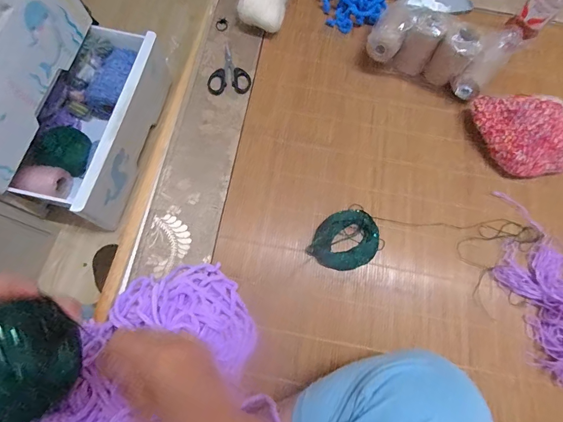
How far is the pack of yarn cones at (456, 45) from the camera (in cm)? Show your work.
Edges: (367, 35), (504, 64)
Physical span ≈ 24.3 cm
Apparent span = sqrt((504 - 367)^2 + (64 - 35)^2) = 140 px
Focal length ≈ 340 px
Distance from the camera = focal length * physical span / apparent span = 340 * 24.3 / 140 = 59.0 cm
